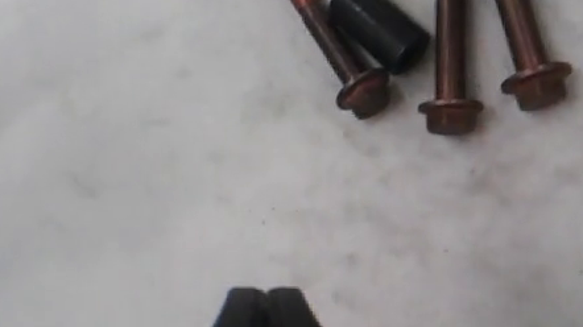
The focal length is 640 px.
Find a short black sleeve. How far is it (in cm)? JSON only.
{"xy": [380, 25], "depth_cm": 21.1}
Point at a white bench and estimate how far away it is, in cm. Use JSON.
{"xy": [44, 65], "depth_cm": 30.5}
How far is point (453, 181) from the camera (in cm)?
21.3
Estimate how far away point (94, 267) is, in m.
0.29
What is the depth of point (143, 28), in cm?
27.7
